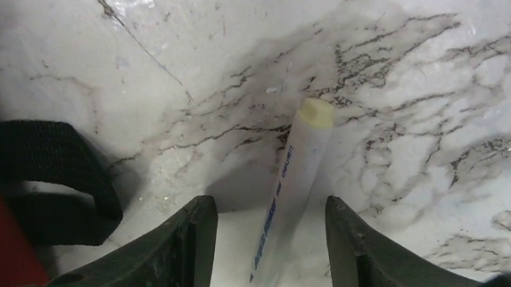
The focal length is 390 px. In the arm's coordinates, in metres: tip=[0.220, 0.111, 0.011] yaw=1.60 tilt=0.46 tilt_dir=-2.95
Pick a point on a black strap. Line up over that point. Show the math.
Black strap: pixel (27, 151)
Where the gripper would land: (269, 204)
Gap right in the picture ≈ -0.089 m
Gap up in the picture ≈ 0.023 m
Picture right, in the arm's axes = (cos(yaw), sin(yaw)) = (cos(1.60), sin(1.60)) = (-0.029, 1.000)
Picture up, in the arm's axes = (-sin(yaw), cos(yaw)) = (-1.000, -0.029)
Move = gap right × picture right + gap up × picture up = -0.089 × (-0.029, 1.000) + 0.023 × (-1.000, -0.029) = (-0.020, -0.090) m
Goal = tip + move = (0.220, 0.111) + (-0.020, -0.090) = (0.200, 0.021) m
Length of the move = √((-0.020)² + (-0.090)²) = 0.092 m
Already lined up (within 0.02 m)? 0.092 ≥ 0.02, so no
